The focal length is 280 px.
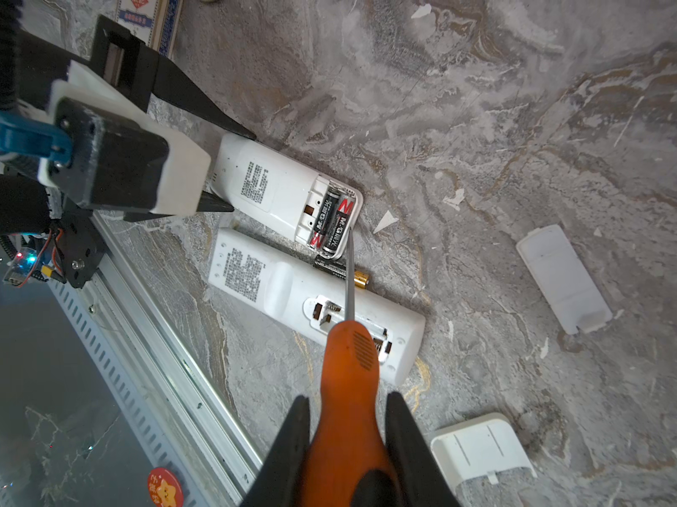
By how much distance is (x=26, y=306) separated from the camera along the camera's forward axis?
0.40 metres

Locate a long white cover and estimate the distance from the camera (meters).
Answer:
(563, 277), 0.165 meters

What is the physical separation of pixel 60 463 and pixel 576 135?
2.125 ft

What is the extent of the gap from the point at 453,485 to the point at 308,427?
186mm

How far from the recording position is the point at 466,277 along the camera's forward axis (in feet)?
0.62

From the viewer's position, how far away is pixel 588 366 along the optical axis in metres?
0.17

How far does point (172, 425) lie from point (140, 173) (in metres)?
0.29

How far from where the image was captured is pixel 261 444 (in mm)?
264

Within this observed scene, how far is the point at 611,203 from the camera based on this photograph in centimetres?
15.7

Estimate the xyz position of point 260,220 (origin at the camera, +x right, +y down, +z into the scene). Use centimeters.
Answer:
(-6.3, -2.5, 22.7)

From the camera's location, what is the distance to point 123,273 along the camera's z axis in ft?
1.04

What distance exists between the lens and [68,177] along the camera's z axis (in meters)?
0.10

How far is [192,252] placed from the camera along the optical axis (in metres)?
0.28

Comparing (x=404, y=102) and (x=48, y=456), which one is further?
(x=48, y=456)

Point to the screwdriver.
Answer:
[352, 364]

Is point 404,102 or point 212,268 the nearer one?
point 404,102

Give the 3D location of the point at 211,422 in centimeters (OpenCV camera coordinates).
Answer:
(-12.5, 15.7, 28.5)

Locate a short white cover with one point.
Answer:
(481,448)

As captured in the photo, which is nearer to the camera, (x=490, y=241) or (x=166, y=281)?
(x=490, y=241)

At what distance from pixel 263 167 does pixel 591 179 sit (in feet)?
0.70
